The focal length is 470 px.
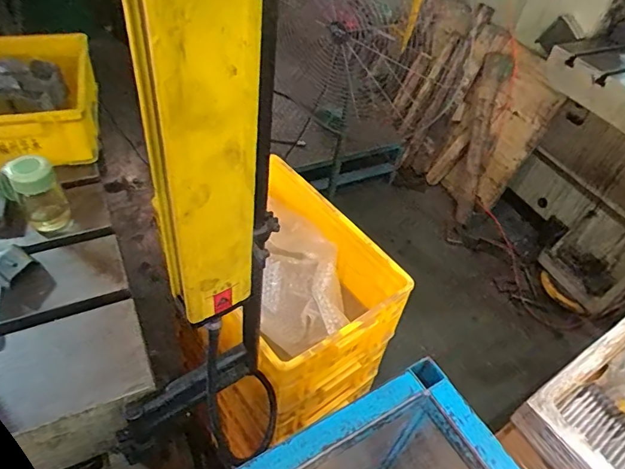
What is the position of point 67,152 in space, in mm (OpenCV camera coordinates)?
(-502, -167, 948)

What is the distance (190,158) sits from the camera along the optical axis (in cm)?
32.2

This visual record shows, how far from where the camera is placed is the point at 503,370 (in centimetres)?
200.6

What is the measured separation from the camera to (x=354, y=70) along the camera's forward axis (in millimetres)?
1565

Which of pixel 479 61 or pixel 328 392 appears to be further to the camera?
pixel 479 61

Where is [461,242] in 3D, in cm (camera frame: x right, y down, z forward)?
(81.8, 4.5, 256.6)

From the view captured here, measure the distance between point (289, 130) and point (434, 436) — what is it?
1657mm

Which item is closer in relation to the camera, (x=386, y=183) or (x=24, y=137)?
(x=24, y=137)

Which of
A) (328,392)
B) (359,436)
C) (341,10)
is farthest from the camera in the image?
(341,10)

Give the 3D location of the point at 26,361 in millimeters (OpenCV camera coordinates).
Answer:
(-409, 181, 660)

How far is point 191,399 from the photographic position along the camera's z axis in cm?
70.5

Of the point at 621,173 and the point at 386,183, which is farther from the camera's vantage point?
the point at 386,183

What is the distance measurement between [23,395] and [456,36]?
8.486ft

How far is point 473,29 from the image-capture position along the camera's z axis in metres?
2.46

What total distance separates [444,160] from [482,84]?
0.50 metres

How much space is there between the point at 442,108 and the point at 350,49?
1381 mm

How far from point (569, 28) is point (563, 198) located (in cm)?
81.1

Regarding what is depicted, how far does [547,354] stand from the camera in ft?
6.98

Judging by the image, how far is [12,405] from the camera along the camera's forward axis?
0.62m

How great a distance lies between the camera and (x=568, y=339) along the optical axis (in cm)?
219.3

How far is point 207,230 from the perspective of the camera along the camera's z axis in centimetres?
38.9

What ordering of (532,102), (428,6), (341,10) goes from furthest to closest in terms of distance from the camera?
1. (428,6)
2. (532,102)
3. (341,10)

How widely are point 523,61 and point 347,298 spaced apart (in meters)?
1.93
